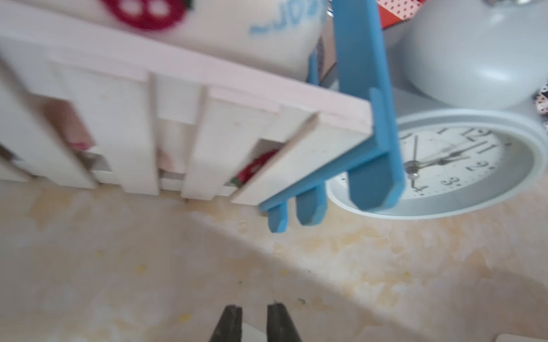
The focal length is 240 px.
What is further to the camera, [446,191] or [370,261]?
[370,261]

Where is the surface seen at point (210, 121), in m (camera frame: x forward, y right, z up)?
(0.067, -0.018, 0.013)

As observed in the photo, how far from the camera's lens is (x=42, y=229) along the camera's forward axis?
0.111 meters

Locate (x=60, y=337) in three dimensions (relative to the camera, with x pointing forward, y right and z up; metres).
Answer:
(0.102, -0.103, -0.075)

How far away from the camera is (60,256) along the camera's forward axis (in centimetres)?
11.1

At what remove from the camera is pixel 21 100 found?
0.185 feet

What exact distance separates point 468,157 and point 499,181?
2.8cm

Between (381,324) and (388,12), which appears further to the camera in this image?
(388,12)

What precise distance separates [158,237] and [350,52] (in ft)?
0.428

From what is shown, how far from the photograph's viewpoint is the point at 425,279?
0.706 ft

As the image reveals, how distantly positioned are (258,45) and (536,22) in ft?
0.293

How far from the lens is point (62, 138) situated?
0.078m

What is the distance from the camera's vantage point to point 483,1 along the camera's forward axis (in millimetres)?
87

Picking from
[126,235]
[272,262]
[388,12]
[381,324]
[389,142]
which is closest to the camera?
[389,142]

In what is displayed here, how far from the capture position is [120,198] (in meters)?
0.131

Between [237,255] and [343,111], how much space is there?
0.365 ft

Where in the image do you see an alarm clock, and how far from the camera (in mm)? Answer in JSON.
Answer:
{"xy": [443, 160], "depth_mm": 138}

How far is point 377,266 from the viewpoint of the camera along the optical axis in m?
0.197
